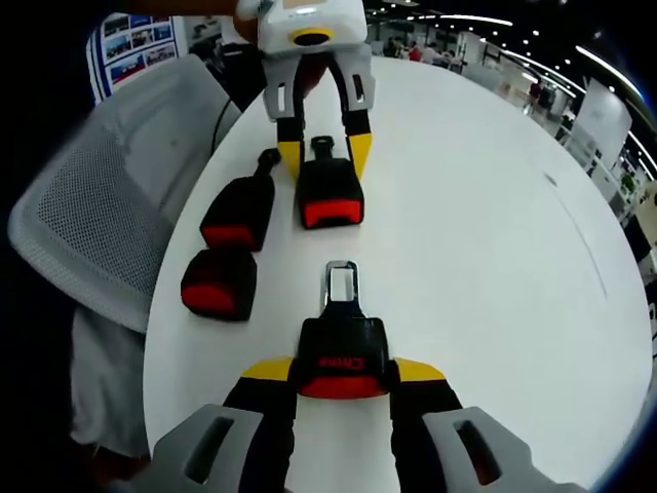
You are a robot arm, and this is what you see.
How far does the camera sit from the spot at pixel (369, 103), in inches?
About 6.3 inches.
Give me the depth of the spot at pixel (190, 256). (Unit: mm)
I'd estimate 174 millimeters.
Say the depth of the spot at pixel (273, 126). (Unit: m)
It's 0.304 meters away.
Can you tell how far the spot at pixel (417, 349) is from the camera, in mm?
131 millimeters from the camera.
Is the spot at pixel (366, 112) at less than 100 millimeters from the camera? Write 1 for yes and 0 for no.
0
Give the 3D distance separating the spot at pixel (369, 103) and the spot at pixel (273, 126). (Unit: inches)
About 8.2 inches, straight-line.
